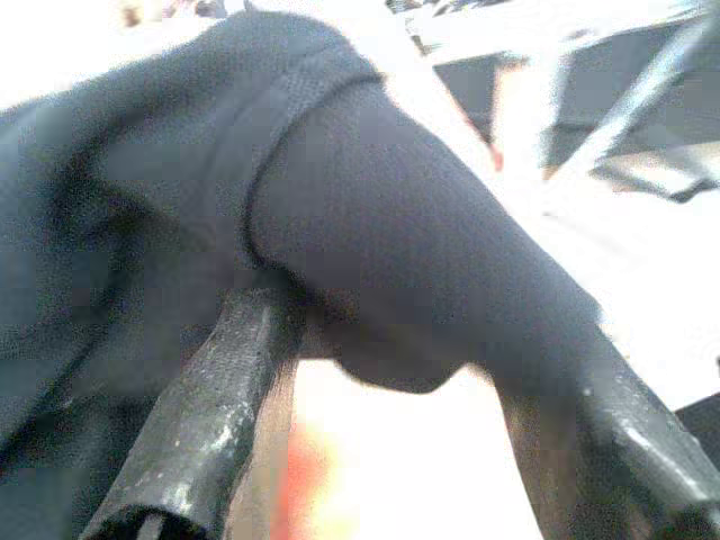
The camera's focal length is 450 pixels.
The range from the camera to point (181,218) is 0.072 m.
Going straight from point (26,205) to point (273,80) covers 0.048 m.
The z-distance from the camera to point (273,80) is 0.064 m.
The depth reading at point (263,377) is 0.062 m.
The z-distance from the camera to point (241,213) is 0.065 m.
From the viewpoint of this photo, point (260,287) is 0.072 m away.
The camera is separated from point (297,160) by 0.061 m.
